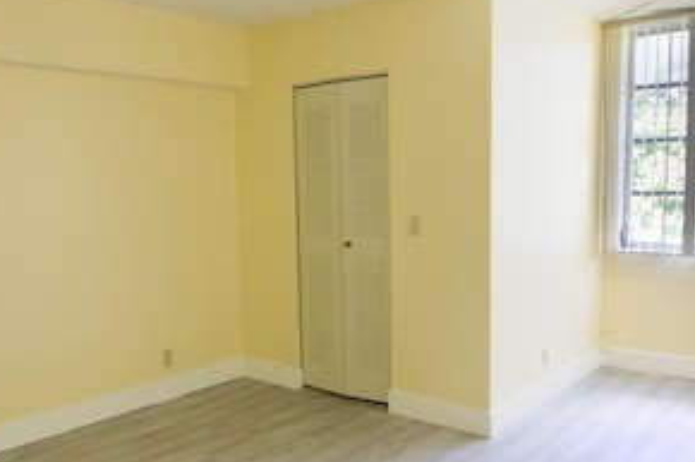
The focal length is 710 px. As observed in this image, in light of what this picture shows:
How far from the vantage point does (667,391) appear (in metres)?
5.26

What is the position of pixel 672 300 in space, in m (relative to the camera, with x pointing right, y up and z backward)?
(2.41, -0.54, -5.60)

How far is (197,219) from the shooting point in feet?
17.3

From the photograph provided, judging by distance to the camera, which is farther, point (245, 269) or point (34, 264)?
point (245, 269)

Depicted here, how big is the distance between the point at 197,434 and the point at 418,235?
1876mm

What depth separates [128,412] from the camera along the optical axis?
4668mm

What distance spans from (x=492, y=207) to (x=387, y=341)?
45.9 inches

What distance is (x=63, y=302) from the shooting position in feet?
14.3

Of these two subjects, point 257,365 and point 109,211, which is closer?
point 109,211

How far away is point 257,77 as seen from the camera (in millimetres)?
5356

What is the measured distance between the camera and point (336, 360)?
5088 mm

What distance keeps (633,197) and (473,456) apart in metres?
2.68

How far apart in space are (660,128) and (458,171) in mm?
2038

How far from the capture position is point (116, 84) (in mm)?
4658

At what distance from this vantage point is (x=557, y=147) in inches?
199

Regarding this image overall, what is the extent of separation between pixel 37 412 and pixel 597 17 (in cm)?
479

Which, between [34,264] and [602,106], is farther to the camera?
[602,106]

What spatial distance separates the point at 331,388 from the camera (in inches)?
202

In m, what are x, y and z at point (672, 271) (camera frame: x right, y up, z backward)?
(2.40, -0.32, -5.59)

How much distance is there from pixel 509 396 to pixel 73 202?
3.04 meters

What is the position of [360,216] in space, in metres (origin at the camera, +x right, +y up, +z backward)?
(0.07, 0.09, -4.88)
